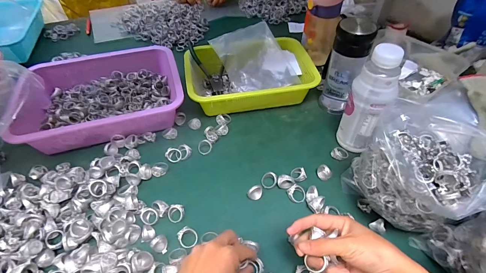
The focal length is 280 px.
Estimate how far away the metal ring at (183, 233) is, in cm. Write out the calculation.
Opposite edges: (187, 226), (187, 248)
Actual size ≈ 3.3 cm
Size in pixels = 248 − 226 = 22 px
Distance = focal length × actual size ÷ size in pixels = 280 × 3.3 ÷ 22 = 42.0 cm
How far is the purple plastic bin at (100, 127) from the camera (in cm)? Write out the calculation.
Opposite edges: (2, 135), (184, 98)
Actual size ≈ 38.1 cm
Size in pixels = √((184 − 2)² + (135 − 98)²) = 186 px
Distance = focal length × actual size ÷ size in pixels = 280 × 38.1 ÷ 186 = 57.4 cm
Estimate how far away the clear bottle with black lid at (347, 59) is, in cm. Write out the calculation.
Opposite edges: (362, 16), (326, 111)
Actual size ≈ 19.7 cm
Size in pixels = √((362 − 326)² + (111 − 16)²) = 102 px
Distance = focal length × actual size ÷ size in pixels = 280 × 19.7 ÷ 102 = 54.1 cm
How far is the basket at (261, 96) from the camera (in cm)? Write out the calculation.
Opposite edges: (185, 86), (316, 68)
Actual size ≈ 29.1 cm
Size in pixels = √((316 − 185)² + (86 − 68)²) = 132 px
Distance = focal length × actual size ÷ size in pixels = 280 × 29.1 ÷ 132 = 61.7 cm
